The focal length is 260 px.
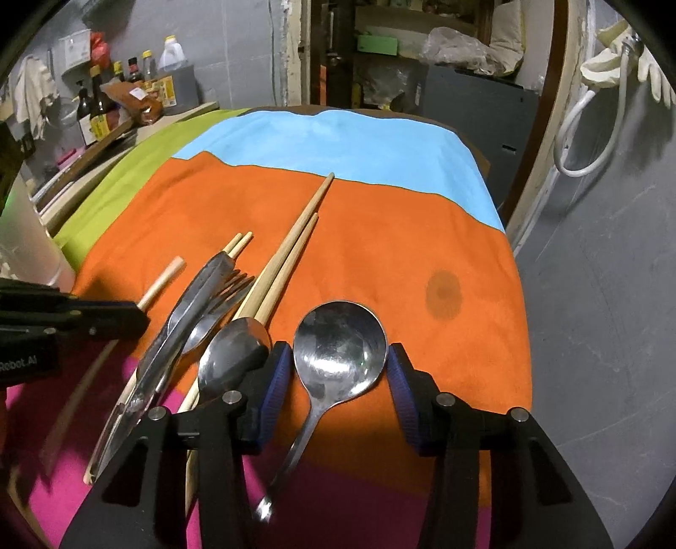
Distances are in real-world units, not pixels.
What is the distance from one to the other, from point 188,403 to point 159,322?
56 millimetres

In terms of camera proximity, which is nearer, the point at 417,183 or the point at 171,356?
the point at 171,356

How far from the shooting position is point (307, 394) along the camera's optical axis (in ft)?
0.339

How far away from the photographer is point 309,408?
10.0 centimetres

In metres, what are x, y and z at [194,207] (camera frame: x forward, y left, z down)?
(0.185, 0.115, -0.061)

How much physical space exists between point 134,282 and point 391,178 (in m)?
0.215

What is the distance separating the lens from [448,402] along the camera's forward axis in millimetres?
73

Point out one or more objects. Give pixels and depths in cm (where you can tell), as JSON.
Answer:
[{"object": "grey floor", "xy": [592, 296]}, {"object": "round steel spoon", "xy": [340, 338], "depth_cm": 10.9}]

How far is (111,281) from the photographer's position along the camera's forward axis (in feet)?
0.455

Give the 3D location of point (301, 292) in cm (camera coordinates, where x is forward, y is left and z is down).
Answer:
(13.9, 1.9, 0.5)

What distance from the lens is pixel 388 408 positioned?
100mm

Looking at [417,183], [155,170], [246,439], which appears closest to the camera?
[246,439]

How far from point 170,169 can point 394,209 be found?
0.768ft

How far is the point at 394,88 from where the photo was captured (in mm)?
1355

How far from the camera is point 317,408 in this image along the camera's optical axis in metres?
0.099

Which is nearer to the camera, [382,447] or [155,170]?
[382,447]

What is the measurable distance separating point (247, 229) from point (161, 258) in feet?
0.220

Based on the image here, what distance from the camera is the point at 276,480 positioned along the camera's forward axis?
3.08 inches
